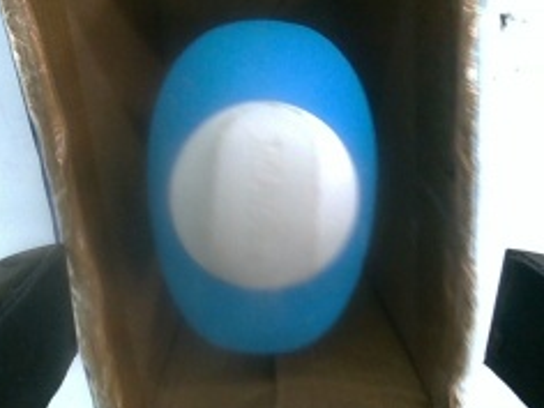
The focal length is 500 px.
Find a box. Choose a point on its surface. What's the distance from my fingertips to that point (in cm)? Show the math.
Where the fingertips would meet: pixel (273, 287), depth ≈ 11.4 cm
Box: pixel (194, 399), depth ≈ 15.8 cm
Forward = object depth − fingertip depth = 15.8 − 11.4 = 4.4 cm
Right of the fingertips ≈ -2.1 cm
Down from the fingertips ≈ 3.9 cm
Distance = √(forward² + right² + down²) = √(4.4² + (-2.1)² + 3.9²) = 6.2 cm
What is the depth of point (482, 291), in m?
0.289
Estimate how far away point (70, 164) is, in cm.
12.0
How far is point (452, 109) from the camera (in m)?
0.110
